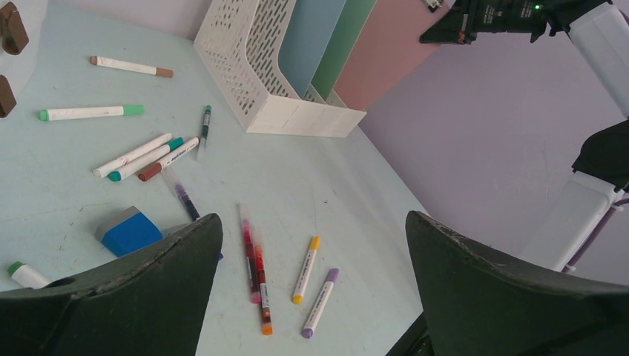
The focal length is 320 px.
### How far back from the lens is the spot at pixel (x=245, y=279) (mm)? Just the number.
387

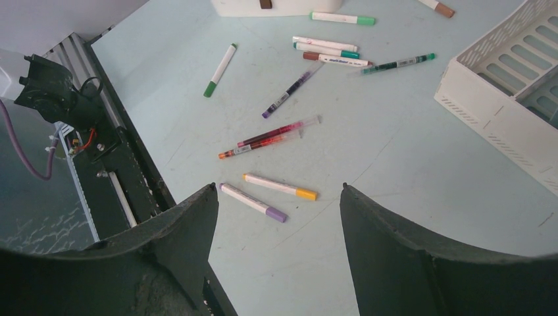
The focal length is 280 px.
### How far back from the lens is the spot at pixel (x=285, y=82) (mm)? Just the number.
510

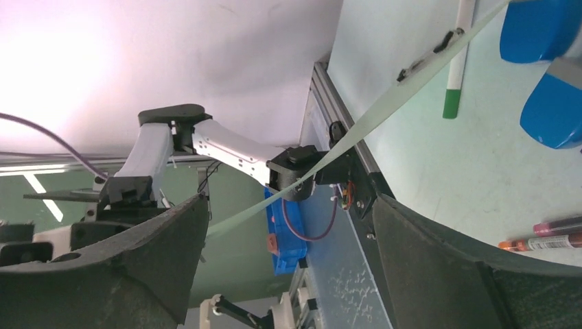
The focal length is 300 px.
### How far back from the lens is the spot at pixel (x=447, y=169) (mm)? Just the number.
321

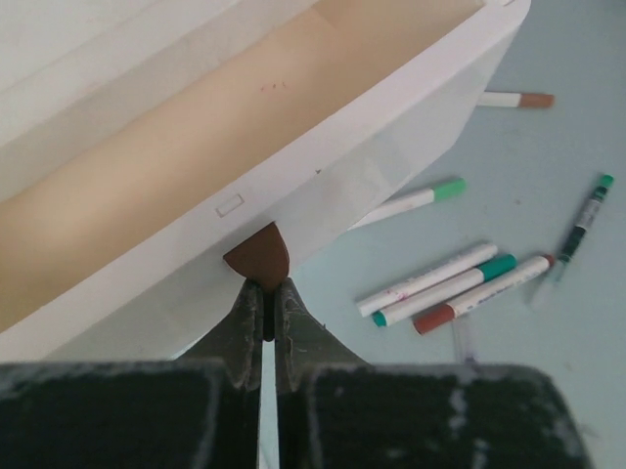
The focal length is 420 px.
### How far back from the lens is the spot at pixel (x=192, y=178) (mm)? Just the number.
193

